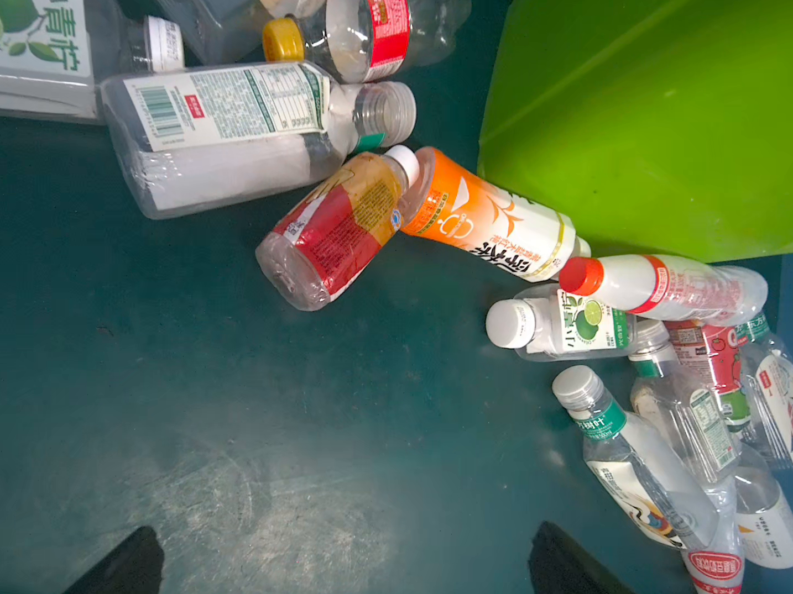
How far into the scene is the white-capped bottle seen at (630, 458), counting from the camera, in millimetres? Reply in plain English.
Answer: Along the camera's viewing axis, the white-capped bottle seen at (630, 458) is 348 mm out.
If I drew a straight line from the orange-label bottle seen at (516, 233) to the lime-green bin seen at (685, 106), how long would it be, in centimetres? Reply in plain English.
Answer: The distance of the orange-label bottle seen at (516, 233) from the lime-green bin seen at (685, 106) is about 11.1 cm.
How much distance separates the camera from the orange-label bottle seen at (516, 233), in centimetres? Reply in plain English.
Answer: In camera coordinates, the orange-label bottle seen at (516, 233) has a depth of 29.0 cm.
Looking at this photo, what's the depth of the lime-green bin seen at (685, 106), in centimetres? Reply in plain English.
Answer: The z-distance from the camera to the lime-green bin seen at (685, 106) is 21.7 cm.
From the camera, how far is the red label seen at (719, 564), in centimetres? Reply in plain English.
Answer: The z-distance from the camera to the red label seen at (719, 564) is 40.5 cm.
